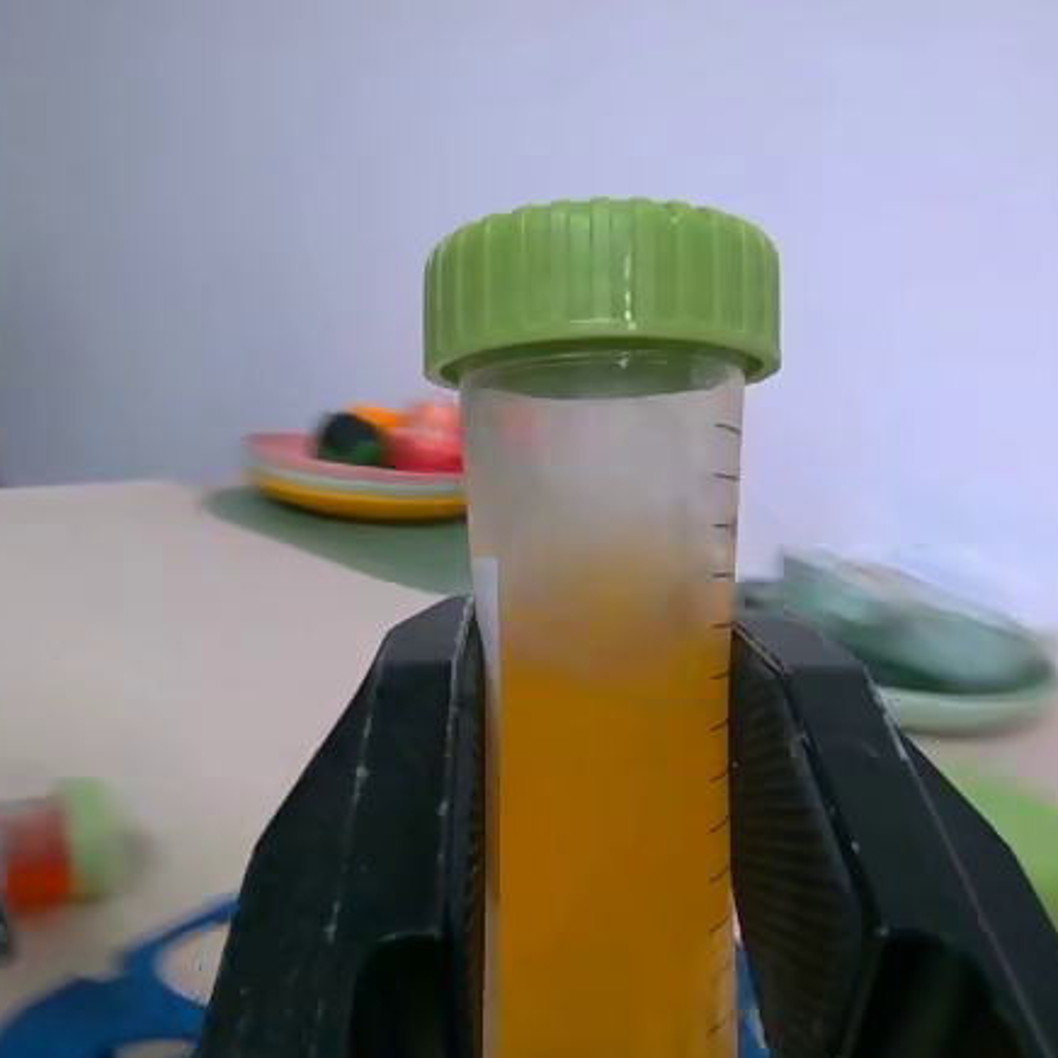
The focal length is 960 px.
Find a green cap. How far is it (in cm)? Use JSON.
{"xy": [605, 268], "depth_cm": 7.4}
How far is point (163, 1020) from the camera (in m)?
0.173
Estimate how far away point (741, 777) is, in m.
0.085
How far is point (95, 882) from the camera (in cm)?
26.5
